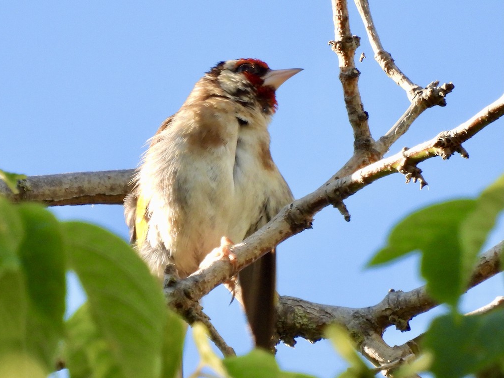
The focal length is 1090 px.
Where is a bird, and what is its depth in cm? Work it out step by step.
Location: (214, 182)
Endpoints: (224, 60), (255, 342)
Apparent size = √((255 - 224)² + (342 - 60)²) = 284 px
Real size ≈ 11.2 cm
Depth = focal length × real size / apparent size = 1090 × 11.2 / 284 = 43.0 cm
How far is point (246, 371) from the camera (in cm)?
18.9
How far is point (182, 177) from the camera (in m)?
0.42
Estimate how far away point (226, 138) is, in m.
0.44
